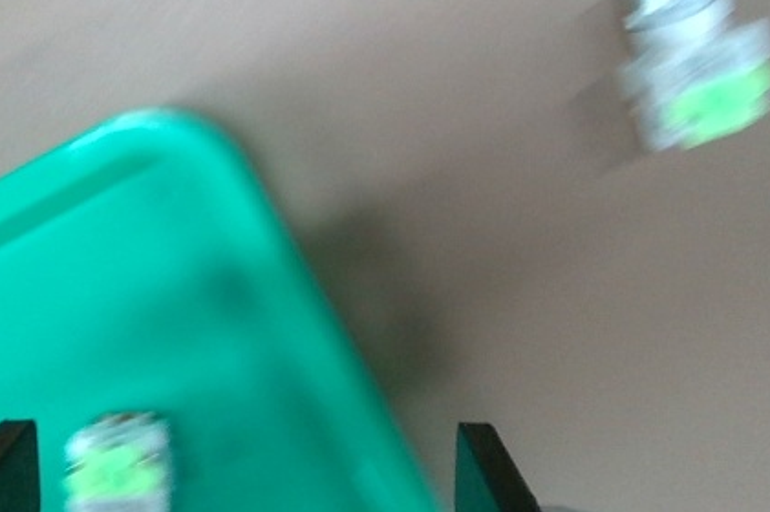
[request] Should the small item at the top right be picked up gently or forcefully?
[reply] Gently
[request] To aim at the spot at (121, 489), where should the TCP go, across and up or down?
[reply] You'd go 60 millimeters to the left and 78 millimeters down.
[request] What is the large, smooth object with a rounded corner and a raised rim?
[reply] It looks like a green plastic tray.
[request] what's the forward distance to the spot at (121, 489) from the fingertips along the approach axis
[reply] 116 millimeters or so.
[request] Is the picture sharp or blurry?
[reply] Quite blurry
